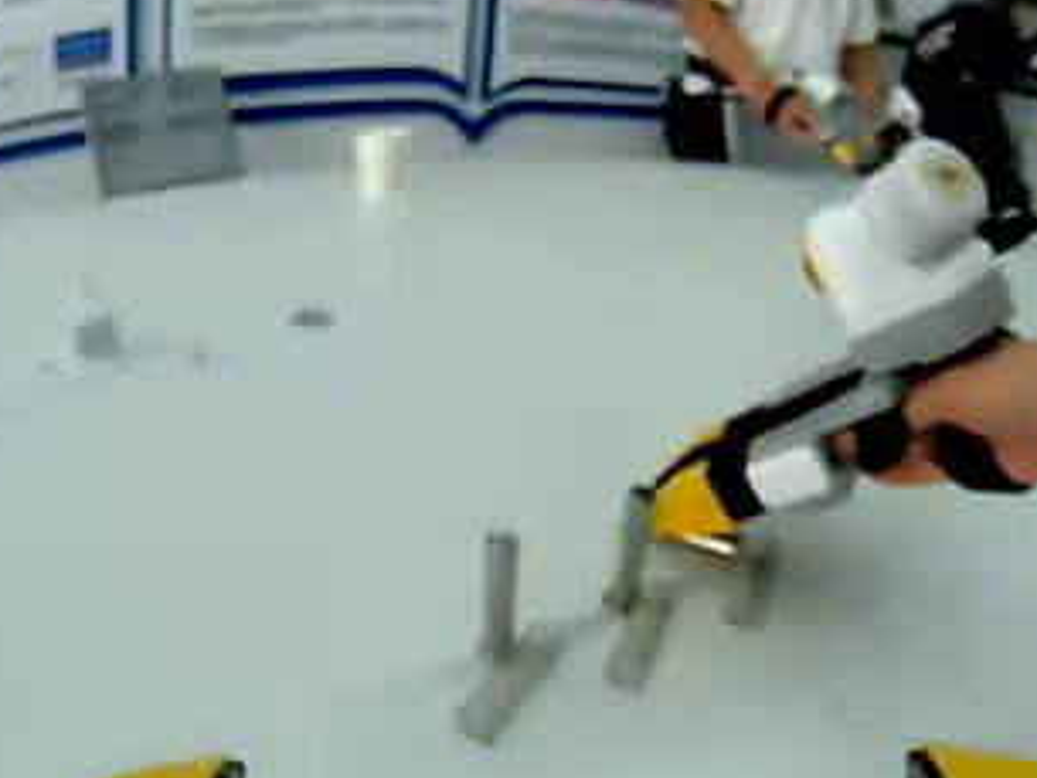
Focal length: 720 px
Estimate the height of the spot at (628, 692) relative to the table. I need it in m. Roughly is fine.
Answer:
0.00 metres
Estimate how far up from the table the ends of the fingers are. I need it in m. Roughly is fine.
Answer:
0.11 metres
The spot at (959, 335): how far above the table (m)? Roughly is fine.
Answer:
0.14 metres
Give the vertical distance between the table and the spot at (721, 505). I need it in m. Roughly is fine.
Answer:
0.04 metres
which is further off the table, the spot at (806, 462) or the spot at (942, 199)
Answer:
the spot at (942, 199)
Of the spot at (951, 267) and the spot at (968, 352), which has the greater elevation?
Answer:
the spot at (951, 267)
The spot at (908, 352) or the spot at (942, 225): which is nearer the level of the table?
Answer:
the spot at (908, 352)
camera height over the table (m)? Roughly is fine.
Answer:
0.21 metres
